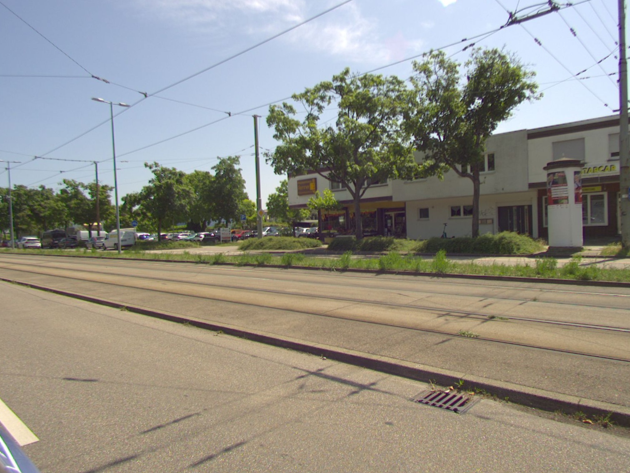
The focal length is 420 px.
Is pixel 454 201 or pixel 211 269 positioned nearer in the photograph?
pixel 211 269

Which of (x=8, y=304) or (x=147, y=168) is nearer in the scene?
(x=8, y=304)

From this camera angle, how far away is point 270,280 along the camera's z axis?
12.8 meters

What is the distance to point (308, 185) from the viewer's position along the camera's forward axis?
38.7 meters

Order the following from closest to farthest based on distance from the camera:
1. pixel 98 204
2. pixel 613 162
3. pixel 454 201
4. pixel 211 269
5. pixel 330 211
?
1. pixel 211 269
2. pixel 613 162
3. pixel 454 201
4. pixel 330 211
5. pixel 98 204

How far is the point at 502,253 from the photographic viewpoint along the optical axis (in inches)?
761

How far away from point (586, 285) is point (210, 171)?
4275 cm

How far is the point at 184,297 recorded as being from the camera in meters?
10.0

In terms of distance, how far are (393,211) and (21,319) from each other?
1183 inches

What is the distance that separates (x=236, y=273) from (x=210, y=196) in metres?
33.7

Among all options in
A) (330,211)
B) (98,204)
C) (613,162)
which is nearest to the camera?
(613,162)

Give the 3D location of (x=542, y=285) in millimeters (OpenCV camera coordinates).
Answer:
(5130, 1085, 9176)

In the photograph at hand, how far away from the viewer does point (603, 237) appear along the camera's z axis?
24670 millimetres

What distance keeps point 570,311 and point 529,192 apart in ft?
77.3

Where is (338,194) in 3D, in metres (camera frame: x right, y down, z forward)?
(2.04, -3.60, 36.38)

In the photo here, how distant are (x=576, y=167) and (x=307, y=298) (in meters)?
15.6

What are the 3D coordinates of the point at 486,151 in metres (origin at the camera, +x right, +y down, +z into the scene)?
(11.48, -5.53, 27.27)

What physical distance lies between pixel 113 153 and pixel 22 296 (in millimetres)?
18532

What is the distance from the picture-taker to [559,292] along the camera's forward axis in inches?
329

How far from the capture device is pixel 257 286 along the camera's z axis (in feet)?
37.3

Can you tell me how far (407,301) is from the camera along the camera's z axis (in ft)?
26.7

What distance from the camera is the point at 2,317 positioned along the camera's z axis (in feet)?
28.4

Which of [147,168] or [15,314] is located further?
[147,168]
